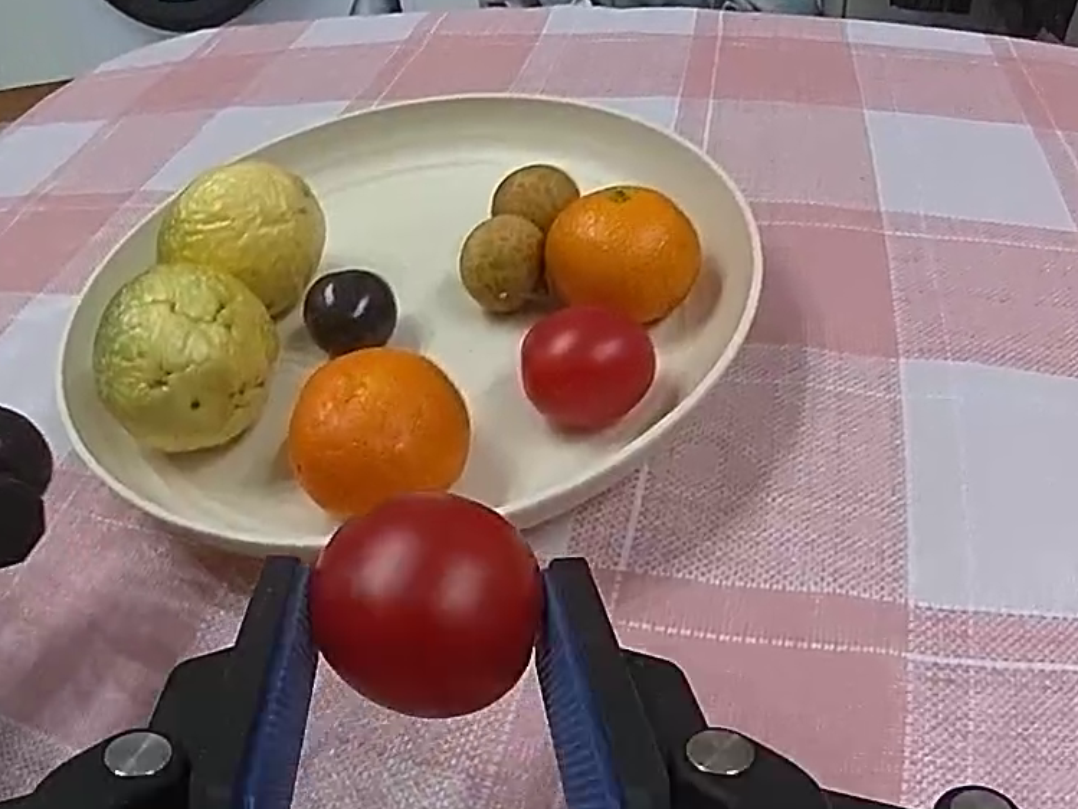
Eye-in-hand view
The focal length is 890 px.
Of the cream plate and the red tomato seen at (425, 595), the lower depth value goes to the red tomato.
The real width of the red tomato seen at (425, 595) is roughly 3.0 centimeters.
